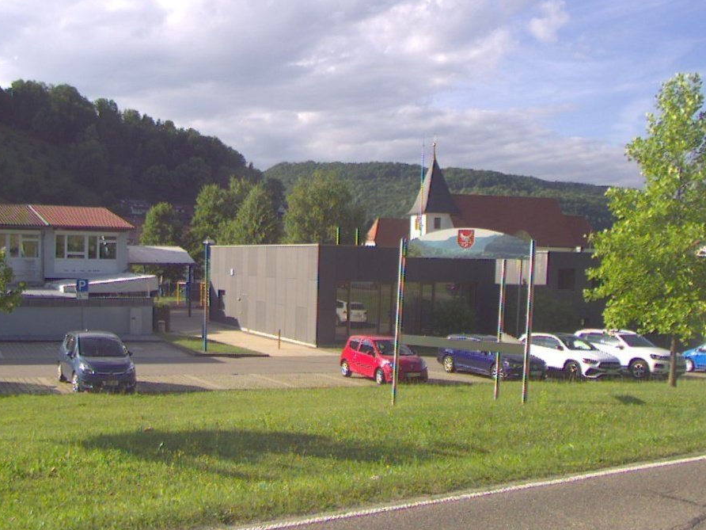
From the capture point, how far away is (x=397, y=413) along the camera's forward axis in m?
12.5

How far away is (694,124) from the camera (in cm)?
2241

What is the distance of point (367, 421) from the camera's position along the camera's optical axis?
1150 centimetres

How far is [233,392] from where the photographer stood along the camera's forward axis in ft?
64.6

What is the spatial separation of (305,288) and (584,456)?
31.9 meters

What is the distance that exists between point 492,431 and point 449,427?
0.56 meters

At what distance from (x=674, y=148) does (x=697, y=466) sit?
15.5 m

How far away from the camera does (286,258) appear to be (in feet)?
137

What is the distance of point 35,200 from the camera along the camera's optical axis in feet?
191

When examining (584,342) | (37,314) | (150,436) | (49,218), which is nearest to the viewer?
(150,436)

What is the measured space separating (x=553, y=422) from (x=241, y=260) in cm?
3577

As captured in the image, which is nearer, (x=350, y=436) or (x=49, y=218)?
(x=350, y=436)

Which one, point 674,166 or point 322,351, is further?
point 322,351

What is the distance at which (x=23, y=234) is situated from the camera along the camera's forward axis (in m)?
50.4

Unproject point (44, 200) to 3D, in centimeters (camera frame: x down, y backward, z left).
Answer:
(-499, -5848, 2419)

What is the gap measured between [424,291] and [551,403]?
95.1 ft

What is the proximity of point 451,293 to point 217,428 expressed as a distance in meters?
31.8

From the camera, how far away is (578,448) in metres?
8.52

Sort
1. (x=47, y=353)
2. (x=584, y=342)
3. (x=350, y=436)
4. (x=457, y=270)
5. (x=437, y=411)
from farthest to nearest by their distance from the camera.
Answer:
(x=457, y=270), (x=584, y=342), (x=47, y=353), (x=437, y=411), (x=350, y=436)

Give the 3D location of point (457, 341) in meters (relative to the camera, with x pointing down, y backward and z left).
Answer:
(1.52, -16.76, -2.05)

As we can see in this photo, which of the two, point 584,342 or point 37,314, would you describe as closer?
point 584,342

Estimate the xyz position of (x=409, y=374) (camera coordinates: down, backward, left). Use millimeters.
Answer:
(3407, -25949, -1718)

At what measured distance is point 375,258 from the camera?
4111 centimetres
